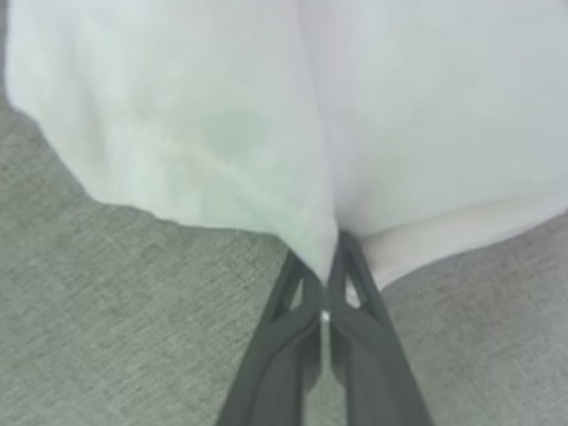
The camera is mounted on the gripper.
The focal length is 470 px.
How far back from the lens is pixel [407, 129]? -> It's about 0.090 m away.
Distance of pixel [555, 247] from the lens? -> 0.098 m.
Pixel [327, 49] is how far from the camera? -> Somewhere near 0.087 m.
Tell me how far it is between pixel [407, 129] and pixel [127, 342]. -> About 0.084 m.
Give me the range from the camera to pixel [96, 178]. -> Close to 0.101 m.
